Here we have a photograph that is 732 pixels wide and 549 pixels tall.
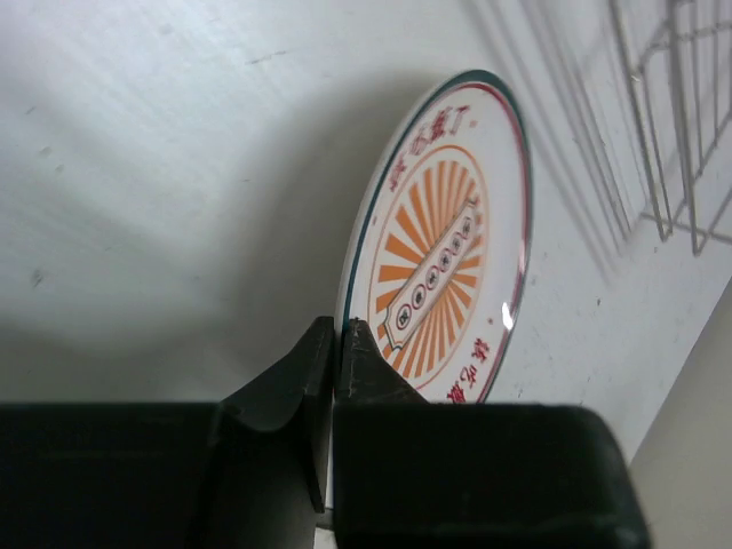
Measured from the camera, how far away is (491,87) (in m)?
0.20

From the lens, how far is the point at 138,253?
13.9 centimetres

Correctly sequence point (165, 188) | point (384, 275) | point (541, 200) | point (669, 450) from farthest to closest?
1. point (669, 450)
2. point (541, 200)
3. point (384, 275)
4. point (165, 188)

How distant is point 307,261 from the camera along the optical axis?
7.10 inches

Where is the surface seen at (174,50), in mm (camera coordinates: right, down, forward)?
(-53, -66, 128)

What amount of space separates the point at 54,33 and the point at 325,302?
12.6 cm

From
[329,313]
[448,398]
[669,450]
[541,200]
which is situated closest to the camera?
[329,313]

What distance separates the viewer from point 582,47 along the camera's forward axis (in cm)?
26.1

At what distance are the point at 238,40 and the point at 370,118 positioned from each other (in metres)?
0.06

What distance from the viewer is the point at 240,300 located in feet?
0.55

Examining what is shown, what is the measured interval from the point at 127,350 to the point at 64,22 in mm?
94

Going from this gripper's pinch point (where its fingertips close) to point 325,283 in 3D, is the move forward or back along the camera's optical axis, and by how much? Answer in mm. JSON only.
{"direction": "forward", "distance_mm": 41}

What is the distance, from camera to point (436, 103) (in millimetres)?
172

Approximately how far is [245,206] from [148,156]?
0.116 ft

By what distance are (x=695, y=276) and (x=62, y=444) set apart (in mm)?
772

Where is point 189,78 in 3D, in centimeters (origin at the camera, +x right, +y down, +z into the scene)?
(-5.0, -6.0, 13.2)

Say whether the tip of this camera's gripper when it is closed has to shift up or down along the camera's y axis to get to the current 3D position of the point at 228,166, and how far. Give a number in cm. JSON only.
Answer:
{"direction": "up", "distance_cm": 5.4}

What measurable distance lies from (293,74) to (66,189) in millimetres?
80

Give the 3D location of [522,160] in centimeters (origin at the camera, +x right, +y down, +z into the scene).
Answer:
(8.8, -6.3, 23.9)

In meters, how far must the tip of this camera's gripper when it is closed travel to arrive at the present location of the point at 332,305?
0.05

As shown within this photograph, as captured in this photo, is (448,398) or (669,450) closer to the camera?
(448,398)

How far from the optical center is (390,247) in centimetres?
17.5

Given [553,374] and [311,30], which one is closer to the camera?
[311,30]

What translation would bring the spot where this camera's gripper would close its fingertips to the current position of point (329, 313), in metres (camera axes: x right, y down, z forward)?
(-0.007, -0.001, 0.048)

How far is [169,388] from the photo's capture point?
160 millimetres

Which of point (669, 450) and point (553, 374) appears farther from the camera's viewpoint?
point (669, 450)

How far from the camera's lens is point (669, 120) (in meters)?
0.38
